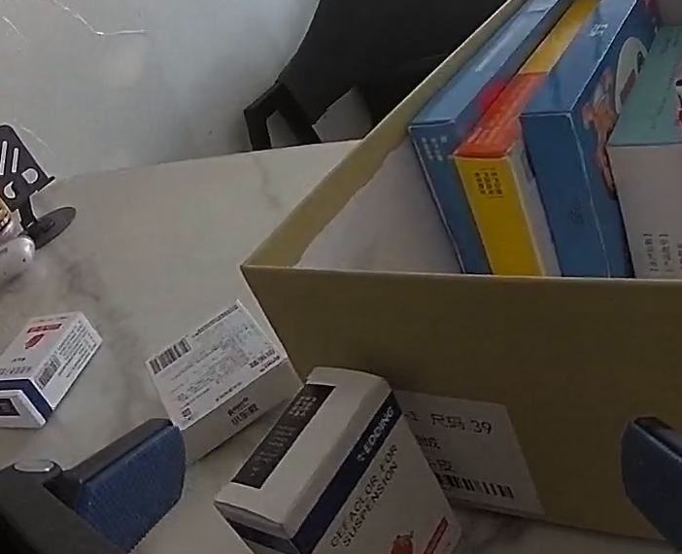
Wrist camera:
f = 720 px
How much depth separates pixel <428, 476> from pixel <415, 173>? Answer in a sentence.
Measured from the camera, pixel <415, 173> sits behind pixel <428, 476> by 3.3 inches.
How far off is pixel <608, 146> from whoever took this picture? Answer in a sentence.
Pixel <608, 146> lies at roughly 11.7 inches from the camera.
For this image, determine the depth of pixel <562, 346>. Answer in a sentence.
The camera sees pixel <562, 346> at a depth of 7.2 inches.
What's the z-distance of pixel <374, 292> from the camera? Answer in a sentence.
Along the camera's viewing axis, pixel <374, 292> is 8.3 inches out.
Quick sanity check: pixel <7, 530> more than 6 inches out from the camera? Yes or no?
No
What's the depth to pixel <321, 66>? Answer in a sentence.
Pixel <321, 66> lies at roughly 48.7 inches from the camera.
